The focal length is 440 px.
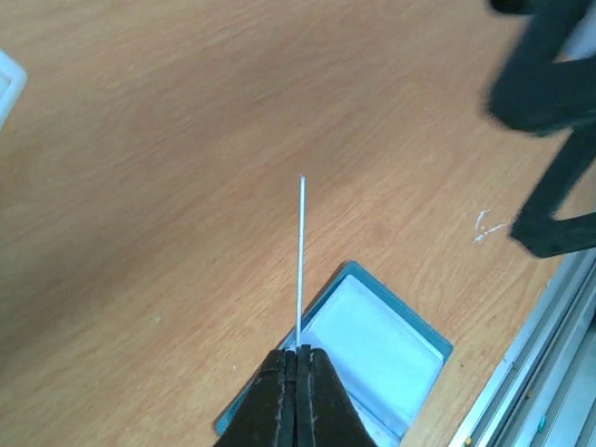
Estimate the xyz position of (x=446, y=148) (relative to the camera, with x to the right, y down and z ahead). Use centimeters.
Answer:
(15.2, -7.7, 44.8)

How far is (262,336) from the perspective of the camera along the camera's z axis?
1.004 ft

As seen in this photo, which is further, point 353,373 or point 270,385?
point 353,373

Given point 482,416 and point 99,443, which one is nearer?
point 99,443

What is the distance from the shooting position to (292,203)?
1.194 feet

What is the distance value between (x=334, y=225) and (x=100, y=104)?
0.718 feet

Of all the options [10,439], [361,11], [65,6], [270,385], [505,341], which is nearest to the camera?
[270,385]

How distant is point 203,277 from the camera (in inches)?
12.36

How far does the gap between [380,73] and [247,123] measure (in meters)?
0.176

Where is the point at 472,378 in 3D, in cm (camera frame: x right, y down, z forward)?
(13.5, 12.0, 33.8)

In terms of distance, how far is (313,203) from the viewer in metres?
0.370

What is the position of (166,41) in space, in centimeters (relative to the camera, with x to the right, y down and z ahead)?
(-12.5, -17.3, 41.0)

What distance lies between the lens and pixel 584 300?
0.408 m

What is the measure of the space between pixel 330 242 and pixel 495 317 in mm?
155

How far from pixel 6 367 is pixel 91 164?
0.151 m

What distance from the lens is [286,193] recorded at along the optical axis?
0.367m

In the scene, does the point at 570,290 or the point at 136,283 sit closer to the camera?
the point at 136,283

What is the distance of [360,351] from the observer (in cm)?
31.1

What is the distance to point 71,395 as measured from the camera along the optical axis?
0.257 meters

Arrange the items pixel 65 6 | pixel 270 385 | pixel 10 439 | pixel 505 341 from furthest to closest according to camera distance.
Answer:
pixel 65 6 > pixel 505 341 > pixel 10 439 > pixel 270 385

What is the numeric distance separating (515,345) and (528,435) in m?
0.069

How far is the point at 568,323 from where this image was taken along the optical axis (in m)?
0.391

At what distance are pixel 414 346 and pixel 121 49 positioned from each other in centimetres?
35.6
